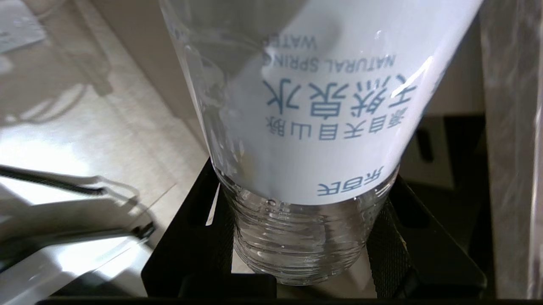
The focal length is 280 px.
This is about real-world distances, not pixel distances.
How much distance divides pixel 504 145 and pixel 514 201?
0.251 ft

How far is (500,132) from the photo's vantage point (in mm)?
253

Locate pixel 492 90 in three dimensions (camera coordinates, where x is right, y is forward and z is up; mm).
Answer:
(188, 233, 57)

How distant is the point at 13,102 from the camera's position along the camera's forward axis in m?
0.63

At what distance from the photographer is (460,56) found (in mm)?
244

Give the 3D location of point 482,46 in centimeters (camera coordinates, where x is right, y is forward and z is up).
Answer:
(16.7, 21.6, 8.8)

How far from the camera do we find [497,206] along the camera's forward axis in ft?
1.00

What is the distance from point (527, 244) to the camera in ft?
1.04

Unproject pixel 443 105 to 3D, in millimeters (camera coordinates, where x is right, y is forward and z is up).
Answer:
(189, 301, 57)

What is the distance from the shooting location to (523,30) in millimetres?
197

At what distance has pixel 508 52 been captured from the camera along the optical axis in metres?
0.21

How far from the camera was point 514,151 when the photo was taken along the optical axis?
0.840 feet

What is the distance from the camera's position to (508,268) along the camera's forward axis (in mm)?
359

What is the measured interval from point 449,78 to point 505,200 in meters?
0.15
